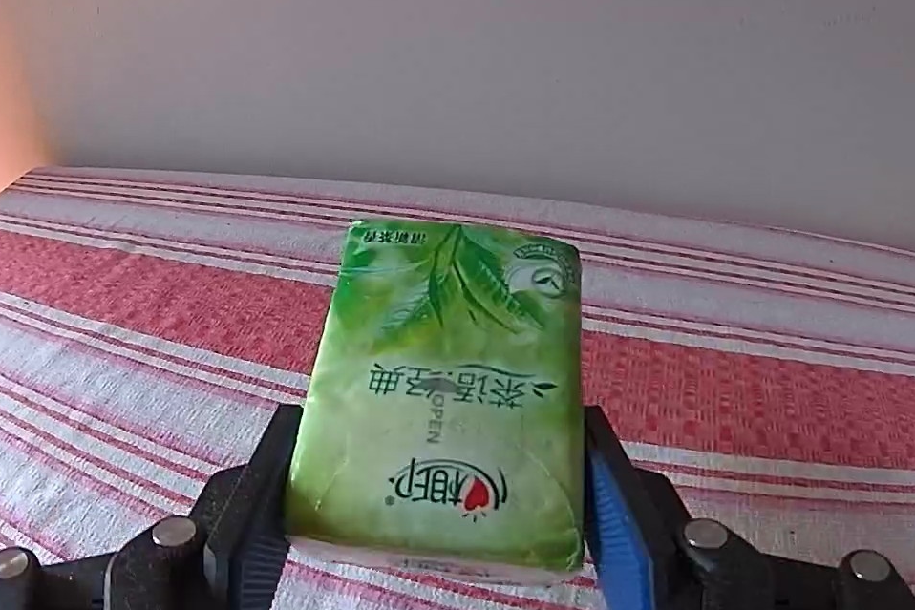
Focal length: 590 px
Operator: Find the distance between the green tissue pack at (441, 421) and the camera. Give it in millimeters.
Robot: That's 99 millimeters.
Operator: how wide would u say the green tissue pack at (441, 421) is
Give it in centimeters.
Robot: Something like 5.0 centimeters.
